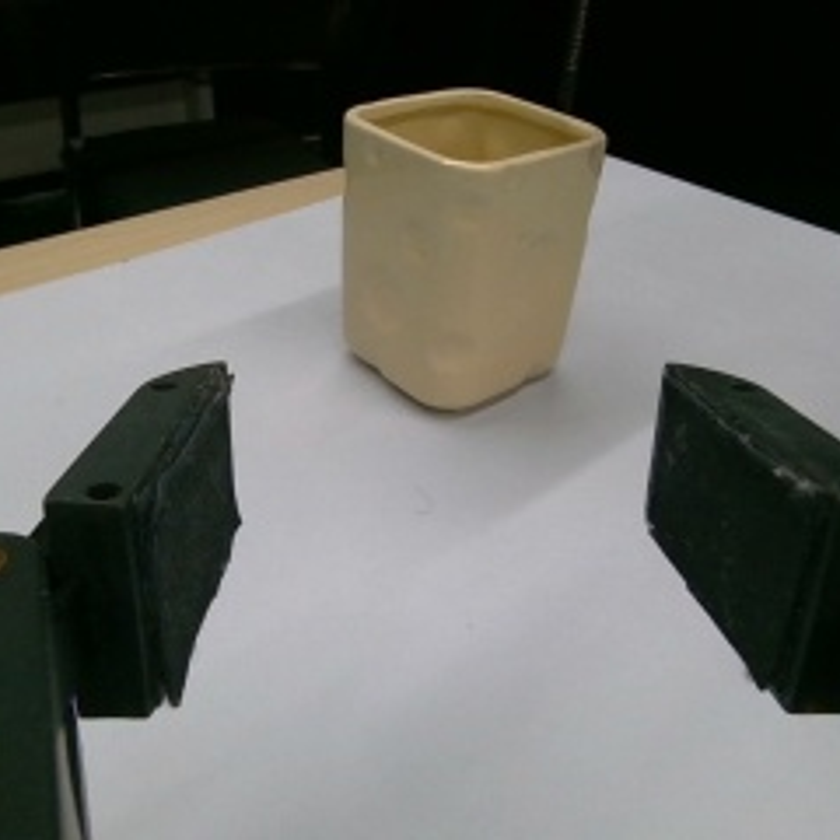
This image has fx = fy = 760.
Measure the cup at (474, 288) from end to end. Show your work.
Physical size ~ 13.8 cm
Edges: (474, 89), (474, 404)
Size in pixels = 404 - 89 = 315 px
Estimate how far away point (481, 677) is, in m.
0.225
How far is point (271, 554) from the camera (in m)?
0.260
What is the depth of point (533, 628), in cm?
24.0
